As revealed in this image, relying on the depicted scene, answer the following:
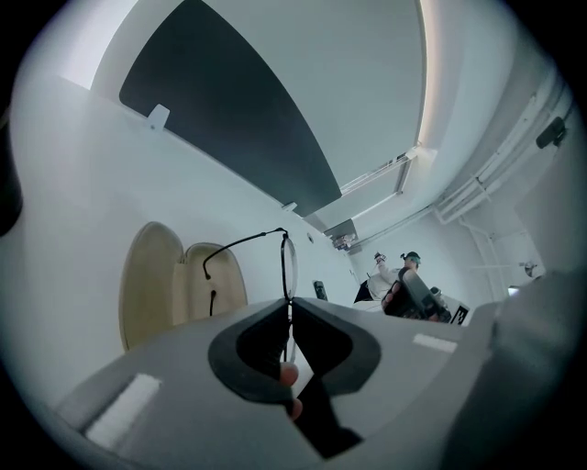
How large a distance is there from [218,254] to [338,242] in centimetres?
118.6

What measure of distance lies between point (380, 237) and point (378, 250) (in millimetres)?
260

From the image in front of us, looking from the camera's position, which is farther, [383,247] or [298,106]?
[383,247]

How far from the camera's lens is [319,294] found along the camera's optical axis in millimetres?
497

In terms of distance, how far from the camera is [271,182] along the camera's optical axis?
449mm

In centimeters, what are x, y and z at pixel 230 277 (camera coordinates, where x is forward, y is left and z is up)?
(19.5, 9.2, -6.7)

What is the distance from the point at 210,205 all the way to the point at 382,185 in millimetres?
1437

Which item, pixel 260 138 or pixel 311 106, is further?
pixel 311 106

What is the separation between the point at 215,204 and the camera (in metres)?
0.28

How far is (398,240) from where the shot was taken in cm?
232.2

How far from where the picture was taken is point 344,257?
62.44 inches

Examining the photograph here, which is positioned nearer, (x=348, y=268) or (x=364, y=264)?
(x=348, y=268)

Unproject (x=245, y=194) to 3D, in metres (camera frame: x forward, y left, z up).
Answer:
(0.394, 0.137, 0.117)

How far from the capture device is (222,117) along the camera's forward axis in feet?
0.75

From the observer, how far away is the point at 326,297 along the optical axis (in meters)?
0.53

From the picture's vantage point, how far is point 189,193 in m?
0.22

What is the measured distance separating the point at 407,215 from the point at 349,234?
1793 mm

